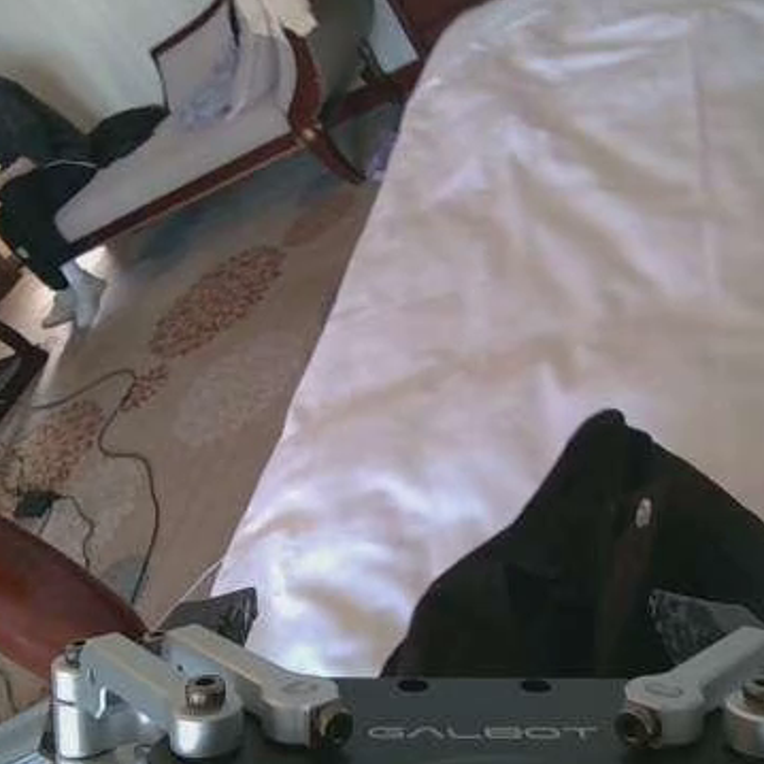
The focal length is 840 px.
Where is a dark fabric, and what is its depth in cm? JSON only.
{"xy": [32, 196], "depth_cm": 340.2}
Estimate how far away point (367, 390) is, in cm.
74.6
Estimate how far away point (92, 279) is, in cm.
356.6
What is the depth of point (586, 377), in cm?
59.8
